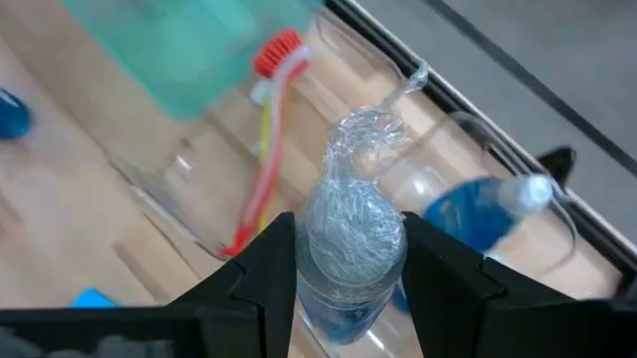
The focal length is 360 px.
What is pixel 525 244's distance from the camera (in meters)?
0.436

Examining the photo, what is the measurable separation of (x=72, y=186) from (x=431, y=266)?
0.417 metres

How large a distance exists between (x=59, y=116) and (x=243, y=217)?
0.240 meters

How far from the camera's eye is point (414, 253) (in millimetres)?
93

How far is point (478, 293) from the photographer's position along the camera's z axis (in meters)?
0.065

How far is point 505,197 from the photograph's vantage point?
0.929 ft

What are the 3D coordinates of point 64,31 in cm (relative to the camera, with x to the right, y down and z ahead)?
(-31.6, -18.4, 44.2)

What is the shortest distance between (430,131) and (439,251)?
1.354ft

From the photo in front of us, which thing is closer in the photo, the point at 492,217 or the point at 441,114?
the point at 492,217

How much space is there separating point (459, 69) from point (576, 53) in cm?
66.8

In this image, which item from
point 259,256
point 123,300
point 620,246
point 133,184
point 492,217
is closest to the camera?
point 259,256

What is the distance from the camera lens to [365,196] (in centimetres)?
10.2

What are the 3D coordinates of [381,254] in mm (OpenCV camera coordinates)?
(17, 20, 97)

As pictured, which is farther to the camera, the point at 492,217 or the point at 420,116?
the point at 420,116

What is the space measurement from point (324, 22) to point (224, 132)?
0.711 ft

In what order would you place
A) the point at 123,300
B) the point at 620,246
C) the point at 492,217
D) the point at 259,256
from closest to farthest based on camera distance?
the point at 259,256 → the point at 492,217 → the point at 123,300 → the point at 620,246

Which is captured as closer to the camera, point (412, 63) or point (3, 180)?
point (3, 180)

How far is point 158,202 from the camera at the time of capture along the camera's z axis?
392 millimetres

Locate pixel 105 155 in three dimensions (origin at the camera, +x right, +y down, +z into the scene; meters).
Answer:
(-0.237, -0.026, 0.399)

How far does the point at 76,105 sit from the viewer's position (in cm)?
41.3

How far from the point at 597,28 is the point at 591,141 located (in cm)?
70.2

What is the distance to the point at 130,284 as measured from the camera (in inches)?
14.22

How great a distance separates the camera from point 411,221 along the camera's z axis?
4.03 inches
